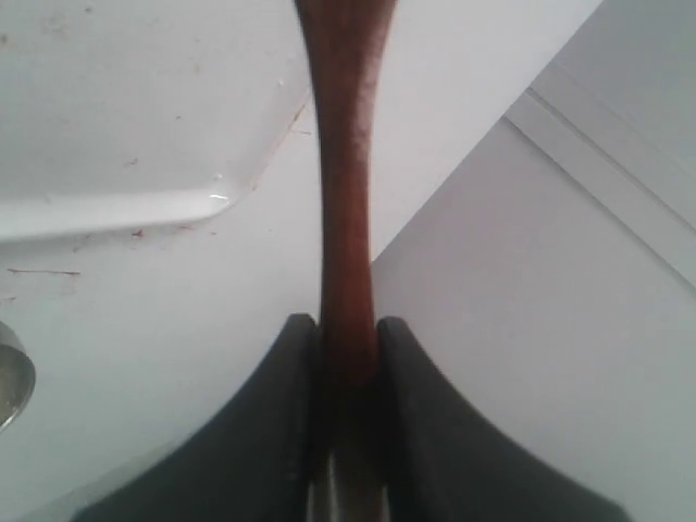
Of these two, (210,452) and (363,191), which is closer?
(210,452)

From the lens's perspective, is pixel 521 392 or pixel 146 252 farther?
pixel 521 392

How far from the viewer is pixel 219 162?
32.6cm

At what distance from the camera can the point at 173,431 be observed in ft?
2.059

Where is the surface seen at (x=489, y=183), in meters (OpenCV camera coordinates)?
(0.287, -0.108, 1.076)

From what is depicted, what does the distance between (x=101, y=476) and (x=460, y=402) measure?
617 mm

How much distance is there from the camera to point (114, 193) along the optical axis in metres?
0.287

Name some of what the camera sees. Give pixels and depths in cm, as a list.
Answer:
- spoon (345, 196): 9.9 cm

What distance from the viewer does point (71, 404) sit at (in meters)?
0.423

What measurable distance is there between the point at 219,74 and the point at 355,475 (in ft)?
0.745

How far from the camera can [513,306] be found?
3.450 feet

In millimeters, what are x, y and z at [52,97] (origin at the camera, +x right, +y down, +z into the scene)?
(-122, -58, 224)

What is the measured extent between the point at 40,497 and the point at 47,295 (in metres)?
0.320

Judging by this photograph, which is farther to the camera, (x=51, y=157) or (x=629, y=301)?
(x=629, y=301)

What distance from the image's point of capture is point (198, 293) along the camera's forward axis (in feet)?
1.412

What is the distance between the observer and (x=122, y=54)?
23.2 cm

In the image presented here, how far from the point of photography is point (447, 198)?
3.694 feet

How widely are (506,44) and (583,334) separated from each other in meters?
0.681
